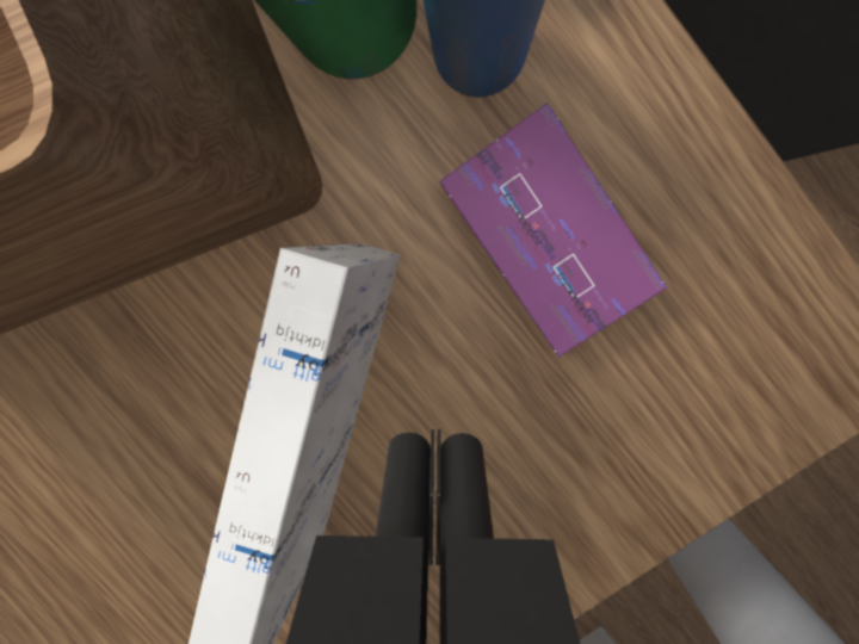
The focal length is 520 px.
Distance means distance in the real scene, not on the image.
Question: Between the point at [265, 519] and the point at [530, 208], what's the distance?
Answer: About 0.200 metres

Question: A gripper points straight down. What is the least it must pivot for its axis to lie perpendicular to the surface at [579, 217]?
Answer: About 0 deg

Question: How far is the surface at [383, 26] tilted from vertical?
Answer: About 0 deg

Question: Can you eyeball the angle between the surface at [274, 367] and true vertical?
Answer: About 90 deg

